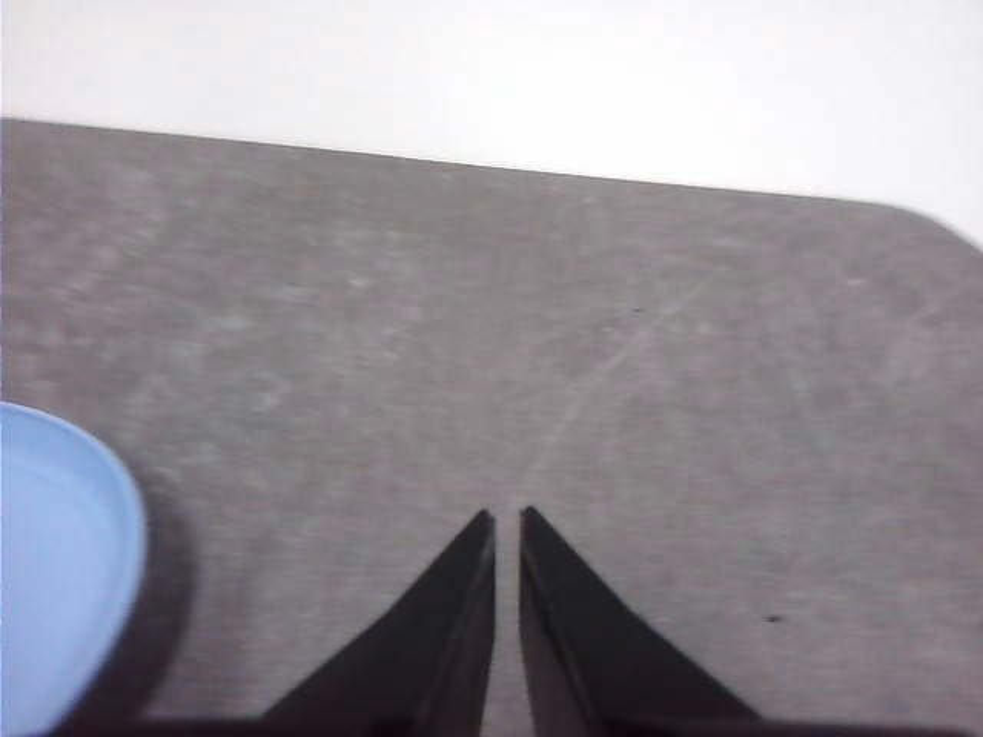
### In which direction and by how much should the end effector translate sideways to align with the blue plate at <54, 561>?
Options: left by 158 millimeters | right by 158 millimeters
left by 158 millimeters

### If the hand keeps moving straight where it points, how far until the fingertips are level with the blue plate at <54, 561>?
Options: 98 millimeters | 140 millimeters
98 millimeters

